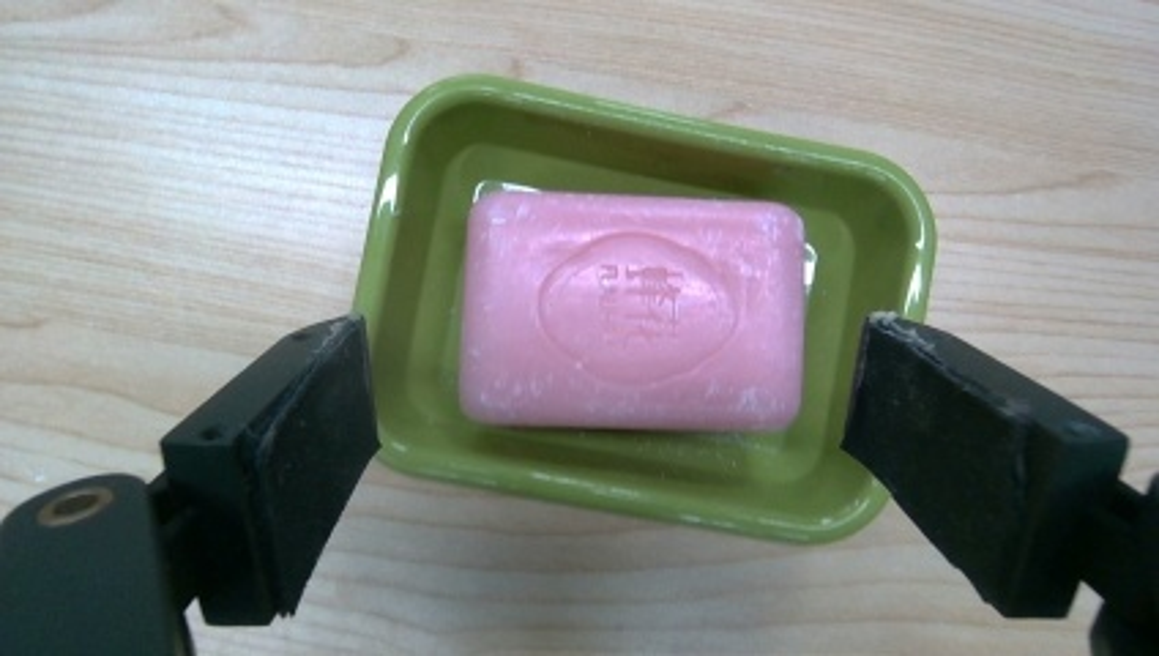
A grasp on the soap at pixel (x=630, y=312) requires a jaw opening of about 49 mm.
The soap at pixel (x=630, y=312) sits 123 mm from the camera.
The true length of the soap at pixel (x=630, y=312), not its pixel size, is 73 mm.
